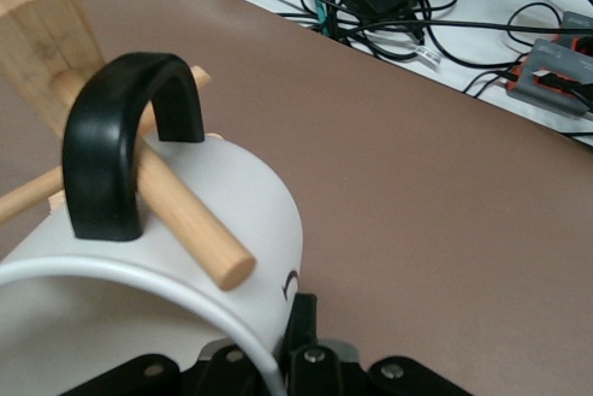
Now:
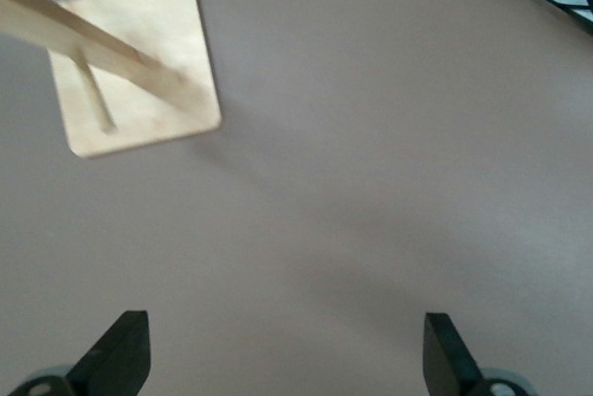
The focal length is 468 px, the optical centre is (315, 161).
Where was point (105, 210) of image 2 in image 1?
out of view
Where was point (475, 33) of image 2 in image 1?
[503, 164]
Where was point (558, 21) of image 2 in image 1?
[566, 146]
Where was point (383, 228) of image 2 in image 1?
[468, 384]
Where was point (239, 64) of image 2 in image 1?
hidden
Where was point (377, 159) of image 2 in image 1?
[444, 304]
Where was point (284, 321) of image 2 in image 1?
out of view
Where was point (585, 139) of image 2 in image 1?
out of view
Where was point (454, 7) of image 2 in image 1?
[478, 143]
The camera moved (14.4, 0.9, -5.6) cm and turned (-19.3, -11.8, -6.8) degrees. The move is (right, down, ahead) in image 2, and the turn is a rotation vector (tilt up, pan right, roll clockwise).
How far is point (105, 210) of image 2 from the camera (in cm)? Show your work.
In image 1: out of view, so can't triangulate
Depth by eye ~ 49.6 cm
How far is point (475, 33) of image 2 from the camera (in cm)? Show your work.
In image 1: (503, 164)
Lens distortion: small
With the camera's turn undone = (503, 164) rotated by (19.3, 11.8, 6.8) degrees = (650, 24)
Shift in x = 650 - 475 = 175 px
Pixels from centre = 650 - 315 = 335 px
Depth = (focal length * move right - pixels from centre * move ahead) / shift = (468 * 14.4 - 335 * (-5.6)) / 175 = (6739.2 - (-1876)) / 175 = 8615.2 / 175 = 49.2 cm
